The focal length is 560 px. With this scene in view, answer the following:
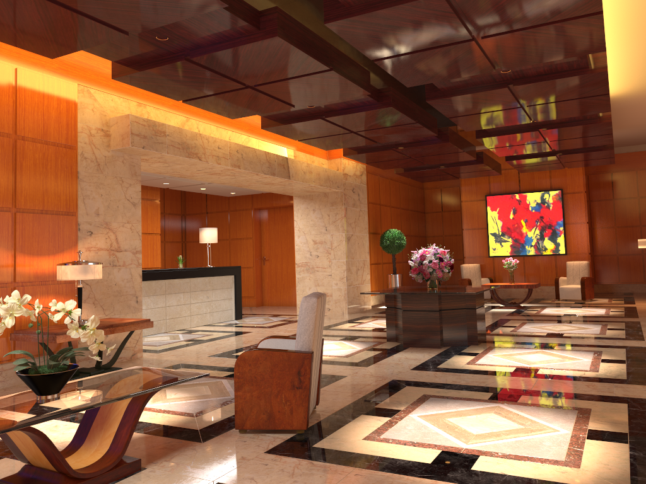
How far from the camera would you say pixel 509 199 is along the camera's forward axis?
15.3 metres

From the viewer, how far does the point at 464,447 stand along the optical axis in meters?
3.55

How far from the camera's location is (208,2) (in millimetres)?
4421

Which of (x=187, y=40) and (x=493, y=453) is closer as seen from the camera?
(x=493, y=453)

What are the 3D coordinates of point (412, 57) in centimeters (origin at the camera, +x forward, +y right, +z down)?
(579, 93, -168)

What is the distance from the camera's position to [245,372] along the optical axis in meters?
3.98

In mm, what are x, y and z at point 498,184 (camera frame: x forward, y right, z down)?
(15509, 4857, -981)

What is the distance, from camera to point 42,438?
285 cm

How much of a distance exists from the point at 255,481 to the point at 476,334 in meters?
5.06

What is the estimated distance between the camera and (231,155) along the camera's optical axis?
8940 mm

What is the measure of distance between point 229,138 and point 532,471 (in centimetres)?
751

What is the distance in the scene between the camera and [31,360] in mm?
6116

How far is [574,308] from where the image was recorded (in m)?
12.0

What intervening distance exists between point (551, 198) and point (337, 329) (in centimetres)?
811

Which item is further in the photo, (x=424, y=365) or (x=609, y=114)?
(x=609, y=114)

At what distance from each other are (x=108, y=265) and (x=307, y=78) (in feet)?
11.3

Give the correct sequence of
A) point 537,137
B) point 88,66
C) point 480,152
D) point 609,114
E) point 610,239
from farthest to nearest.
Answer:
1. point 610,239
2. point 480,152
3. point 537,137
4. point 609,114
5. point 88,66

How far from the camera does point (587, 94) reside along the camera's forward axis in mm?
7388

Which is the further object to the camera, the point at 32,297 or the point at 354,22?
the point at 32,297

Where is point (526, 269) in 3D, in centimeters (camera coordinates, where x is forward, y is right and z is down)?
(1506, 548, 134)

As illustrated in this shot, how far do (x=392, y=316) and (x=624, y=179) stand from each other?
1125cm

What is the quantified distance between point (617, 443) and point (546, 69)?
14.8ft

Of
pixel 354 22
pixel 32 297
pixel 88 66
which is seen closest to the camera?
pixel 354 22
